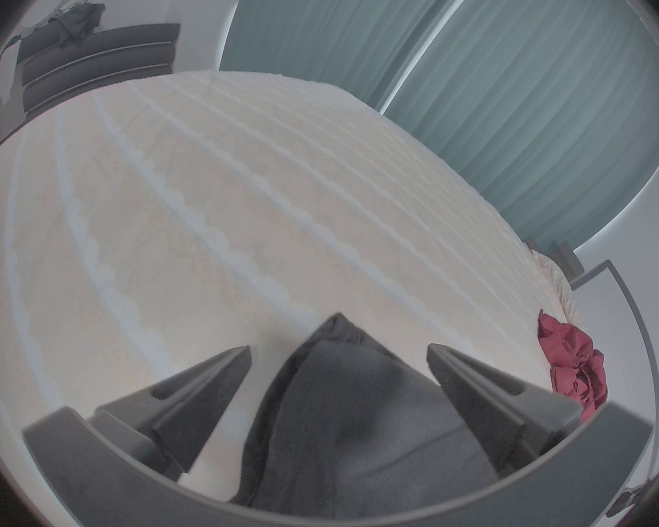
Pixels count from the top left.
Question: With point column 344, row 231 as zero, what's the depth of point column 376, row 103?
Answer: 78.2 centimetres

Question: For point column 486, row 141 and point column 356, row 133, how much farther from the camera is the first?
Answer: 43.7 centimetres

Question: Which is more close to camera, point column 458, row 182 or point column 267, row 109?
Answer: Point column 267, row 109

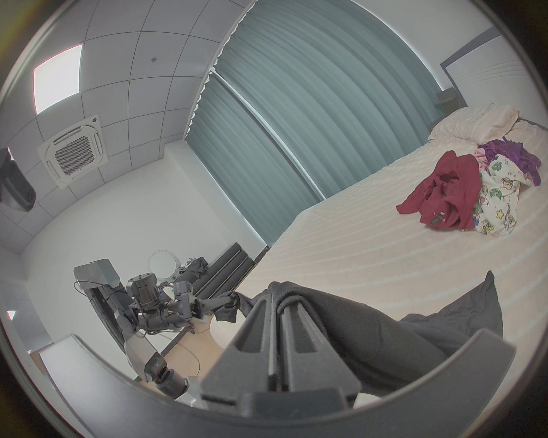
Question: With point column 405, row 202 as zero, what's the depth of point column 253, row 230?
Answer: 243.6 centimetres

Question: For point column 254, row 255 and point column 265, row 202, how much farther from the camera is the first?
Answer: 36.9 centimetres

Question: Which is more close to camera, point column 280, row 262 or point column 143, row 186?
Answer: Point column 280, row 262

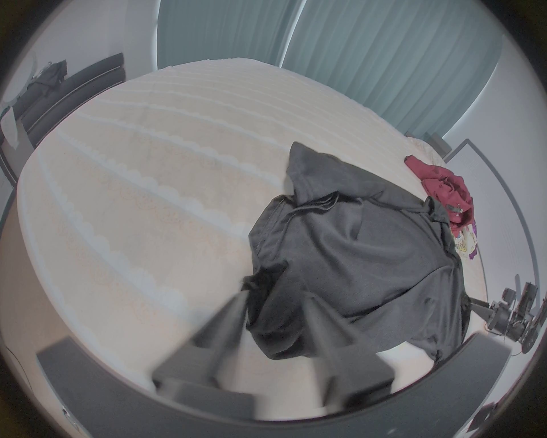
Question: With point column 176, row 259 as zero, what's the depth of point column 192, row 141?
Answer: 6.8 centimetres

Question: Which is more close to camera, point column 407, row 203 or point column 372, row 101?
Answer: Point column 407, row 203

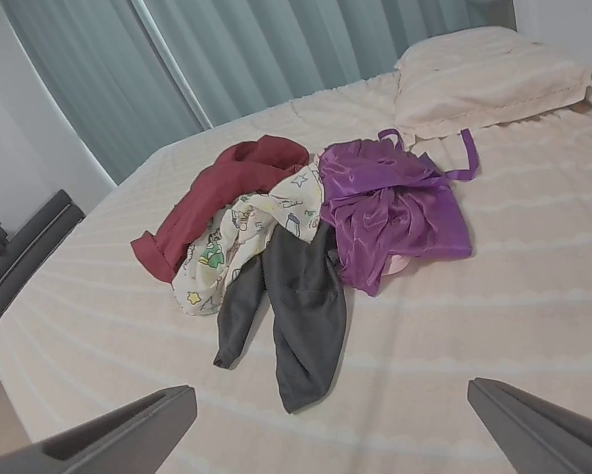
Question: With point column 526, row 27 as zero, what's the depth of point column 132, row 11?
Answer: 83.7 centimetres

Question: Which is more close to camera, point column 304, row 178 or point column 210, row 12?
Answer: Point column 304, row 178

